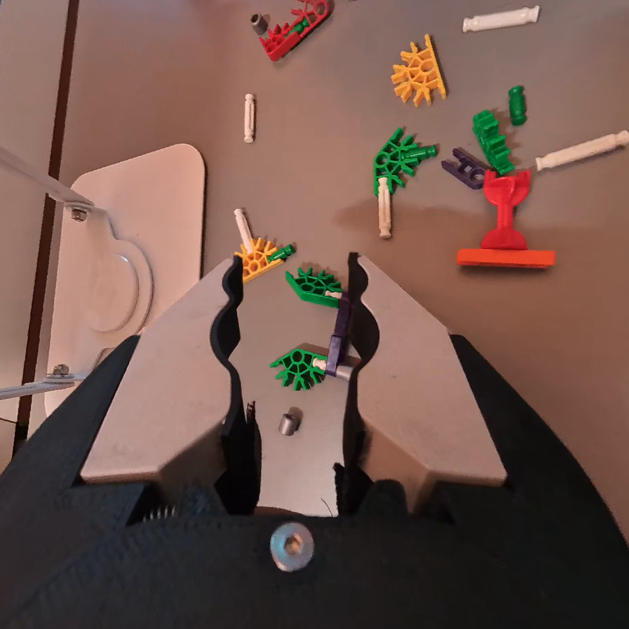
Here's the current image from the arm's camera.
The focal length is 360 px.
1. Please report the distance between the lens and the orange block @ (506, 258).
16.1 centimetres
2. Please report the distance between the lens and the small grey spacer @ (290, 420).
20.4 centimetres
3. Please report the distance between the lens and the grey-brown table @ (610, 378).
15.6 centimetres
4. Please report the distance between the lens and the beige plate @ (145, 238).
27.2 centimetres
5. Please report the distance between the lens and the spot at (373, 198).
20.2 centimetres
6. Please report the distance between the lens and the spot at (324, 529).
5.3 centimetres
